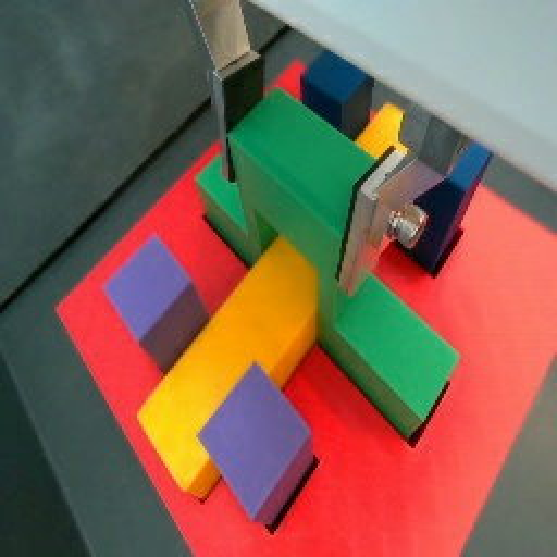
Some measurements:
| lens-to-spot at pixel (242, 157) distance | 6.0 in |
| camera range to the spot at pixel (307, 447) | 5.3 in |
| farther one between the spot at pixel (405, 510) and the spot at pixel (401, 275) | The spot at pixel (401, 275) |
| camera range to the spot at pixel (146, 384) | 7.5 in |
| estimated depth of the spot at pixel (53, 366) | 10.4 in |
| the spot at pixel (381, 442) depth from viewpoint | 6.6 in |
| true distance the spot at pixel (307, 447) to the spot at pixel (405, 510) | 2.4 in |
